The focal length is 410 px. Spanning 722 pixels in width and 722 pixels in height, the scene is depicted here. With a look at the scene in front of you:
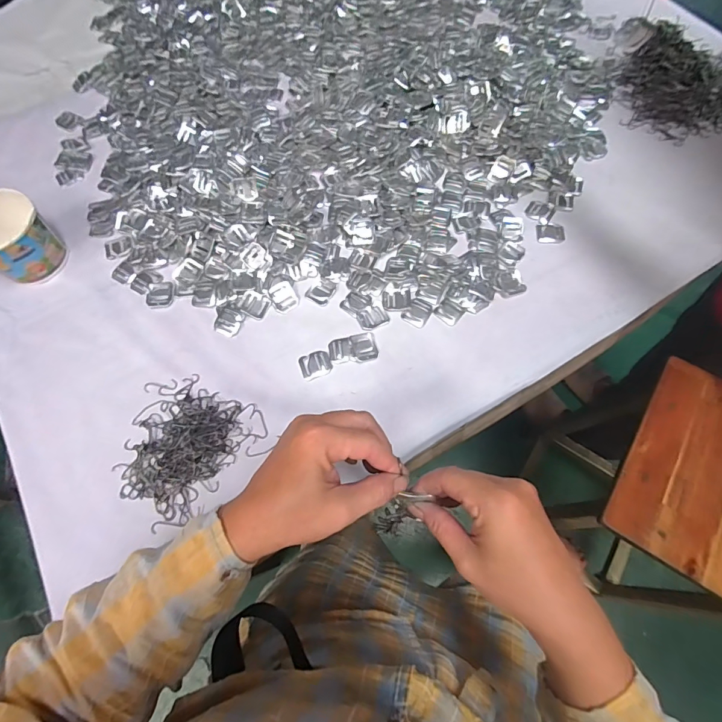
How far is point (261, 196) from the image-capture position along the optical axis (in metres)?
0.55

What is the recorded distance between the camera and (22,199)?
46.6 centimetres

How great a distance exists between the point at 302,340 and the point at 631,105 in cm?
61.9

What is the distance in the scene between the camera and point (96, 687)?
0.793 feet

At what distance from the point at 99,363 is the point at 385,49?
63.3 centimetres

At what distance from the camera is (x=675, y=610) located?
836 mm

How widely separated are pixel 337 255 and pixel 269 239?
87mm

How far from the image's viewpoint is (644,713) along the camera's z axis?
0.718 ft

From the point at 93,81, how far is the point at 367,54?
0.44m

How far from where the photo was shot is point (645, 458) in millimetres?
589

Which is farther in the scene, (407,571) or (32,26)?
(32,26)

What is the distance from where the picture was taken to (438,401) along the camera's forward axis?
451 mm

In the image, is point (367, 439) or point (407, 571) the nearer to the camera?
point (367, 439)

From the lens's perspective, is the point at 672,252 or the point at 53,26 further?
the point at 53,26

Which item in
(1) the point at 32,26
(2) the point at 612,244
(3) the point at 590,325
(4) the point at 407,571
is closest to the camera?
(3) the point at 590,325

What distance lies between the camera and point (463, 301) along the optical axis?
49.4 cm

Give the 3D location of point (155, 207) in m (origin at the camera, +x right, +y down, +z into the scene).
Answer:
(-0.270, -0.201, 0.536)

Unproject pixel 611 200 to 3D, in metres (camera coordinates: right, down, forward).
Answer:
(0.341, -0.218, 0.556)

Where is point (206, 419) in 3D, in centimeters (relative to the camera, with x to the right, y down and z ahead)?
(-16.6, 6.2, 43.9)

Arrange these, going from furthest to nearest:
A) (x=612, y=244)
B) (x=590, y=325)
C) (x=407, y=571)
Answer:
1. (x=407, y=571)
2. (x=612, y=244)
3. (x=590, y=325)

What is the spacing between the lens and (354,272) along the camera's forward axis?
0.52 metres

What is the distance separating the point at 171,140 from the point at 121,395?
374 millimetres

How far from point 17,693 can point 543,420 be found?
44.75 inches
